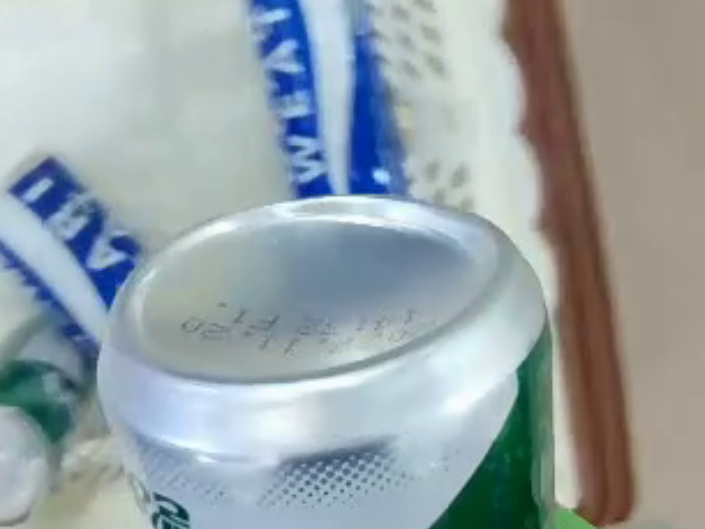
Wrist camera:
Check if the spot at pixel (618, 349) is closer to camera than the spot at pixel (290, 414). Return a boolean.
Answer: false
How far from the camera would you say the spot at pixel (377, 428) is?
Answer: 0.082 m
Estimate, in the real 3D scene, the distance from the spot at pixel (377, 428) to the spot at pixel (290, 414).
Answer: 0.009 m
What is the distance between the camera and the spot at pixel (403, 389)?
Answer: 0.082 m
